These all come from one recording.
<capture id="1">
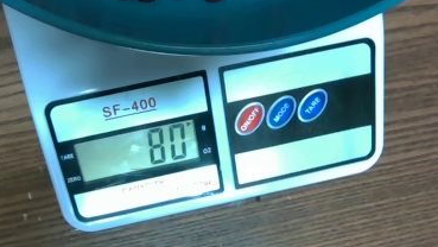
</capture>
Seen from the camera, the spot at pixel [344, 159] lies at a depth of 19.0 centimeters.
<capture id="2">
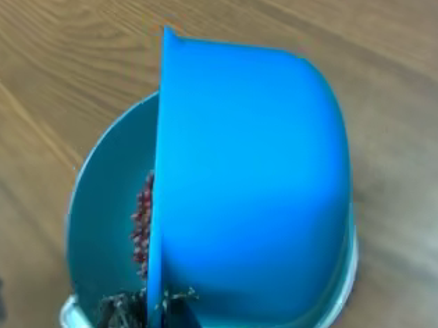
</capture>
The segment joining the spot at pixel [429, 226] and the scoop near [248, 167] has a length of 24.3 centimeters.
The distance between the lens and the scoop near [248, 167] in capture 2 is 10.0 centimeters.
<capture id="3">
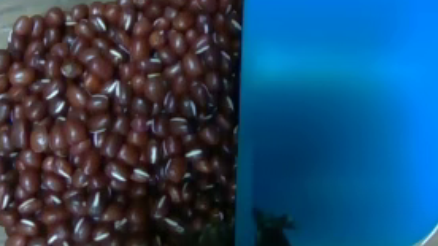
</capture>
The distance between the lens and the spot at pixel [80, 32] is 16.5 centimeters.
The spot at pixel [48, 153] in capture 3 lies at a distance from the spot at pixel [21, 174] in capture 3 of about 1.0 centimeters.
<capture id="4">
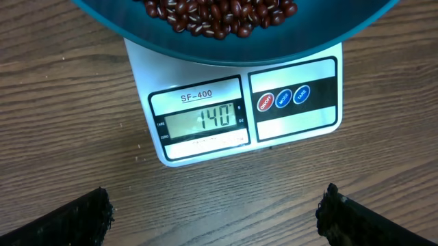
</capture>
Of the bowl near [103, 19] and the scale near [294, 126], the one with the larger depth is the scale.
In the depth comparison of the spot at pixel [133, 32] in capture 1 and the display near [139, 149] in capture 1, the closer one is the spot at pixel [133, 32] in capture 1.
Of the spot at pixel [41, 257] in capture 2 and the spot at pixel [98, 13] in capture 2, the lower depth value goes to the spot at pixel [41, 257] in capture 2.
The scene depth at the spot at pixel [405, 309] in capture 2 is 29.7 centimeters.
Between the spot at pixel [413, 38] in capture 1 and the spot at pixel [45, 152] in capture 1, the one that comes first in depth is the spot at pixel [45, 152] in capture 1.
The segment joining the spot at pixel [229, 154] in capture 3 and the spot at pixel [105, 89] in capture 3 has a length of 4.3 centimeters.
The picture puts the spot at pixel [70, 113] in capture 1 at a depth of 15.7 centimeters.
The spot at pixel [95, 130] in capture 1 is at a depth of 16.0 centimeters.
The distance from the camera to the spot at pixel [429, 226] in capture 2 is 30.6 centimeters.
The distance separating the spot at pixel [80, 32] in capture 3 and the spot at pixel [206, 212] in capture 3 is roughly 6.9 centimeters.
